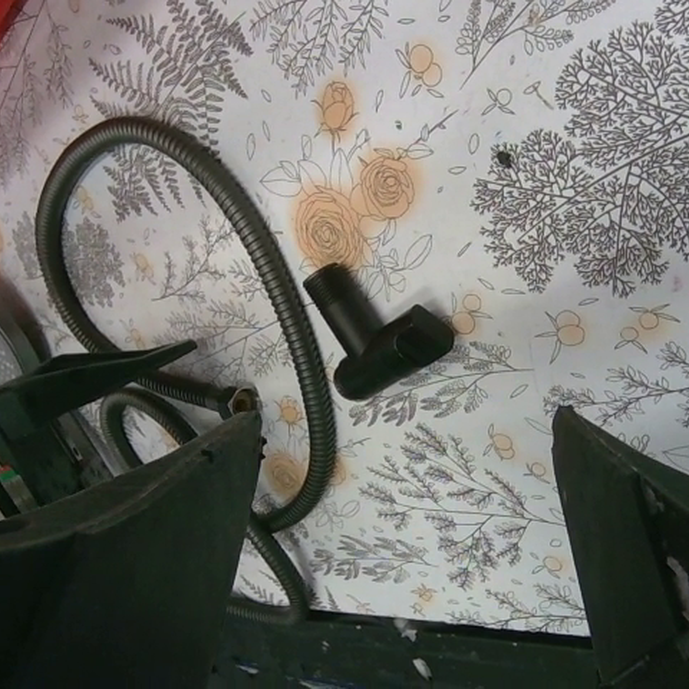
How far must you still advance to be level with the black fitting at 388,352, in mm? 75 mm from the fingertips.
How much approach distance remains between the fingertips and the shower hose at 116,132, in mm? Around 199 mm forward.
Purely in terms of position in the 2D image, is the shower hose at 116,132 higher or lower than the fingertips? In the 2D image, the shower hose at 116,132 appears higher than the fingertips.
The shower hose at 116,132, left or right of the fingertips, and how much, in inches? Roughly 6.2 in to the left for the shower hose at 116,132.
